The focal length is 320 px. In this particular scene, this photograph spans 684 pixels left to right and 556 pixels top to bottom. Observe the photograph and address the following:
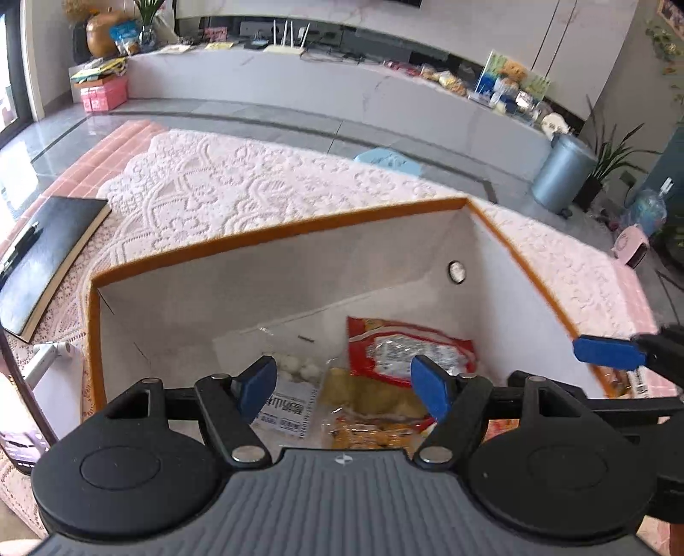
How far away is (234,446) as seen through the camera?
62 millimetres

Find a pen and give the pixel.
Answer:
(20, 246)

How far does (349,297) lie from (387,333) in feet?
0.209

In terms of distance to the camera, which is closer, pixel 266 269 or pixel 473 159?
pixel 266 269

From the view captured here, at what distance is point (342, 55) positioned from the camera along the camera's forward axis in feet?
4.309

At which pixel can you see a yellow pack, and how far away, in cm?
(372, 398), 22.4 cm

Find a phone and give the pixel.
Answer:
(22, 445)

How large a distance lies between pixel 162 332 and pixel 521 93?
1826 mm

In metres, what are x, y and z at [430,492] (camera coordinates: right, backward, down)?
(0.016, -0.049, 0.039)

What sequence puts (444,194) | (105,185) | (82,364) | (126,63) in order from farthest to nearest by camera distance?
1. (126,63)
2. (444,194)
3. (105,185)
4. (82,364)

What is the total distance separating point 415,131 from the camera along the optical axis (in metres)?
1.432

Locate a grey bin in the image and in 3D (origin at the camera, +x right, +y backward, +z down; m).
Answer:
(562,171), at (1.063, -1.212, -0.556)

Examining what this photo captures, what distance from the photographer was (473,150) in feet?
4.708

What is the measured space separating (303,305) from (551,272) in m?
0.370

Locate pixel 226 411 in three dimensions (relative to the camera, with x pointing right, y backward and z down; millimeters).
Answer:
(-31, -77, 34)

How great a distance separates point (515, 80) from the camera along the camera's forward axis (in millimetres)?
1227

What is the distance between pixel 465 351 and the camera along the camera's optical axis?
24.8 cm

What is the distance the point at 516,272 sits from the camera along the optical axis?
0.737 ft

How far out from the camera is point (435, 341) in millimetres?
240

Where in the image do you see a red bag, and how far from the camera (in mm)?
(406, 347), 226 mm

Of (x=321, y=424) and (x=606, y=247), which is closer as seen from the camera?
(x=321, y=424)

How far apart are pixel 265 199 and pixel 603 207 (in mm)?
2256
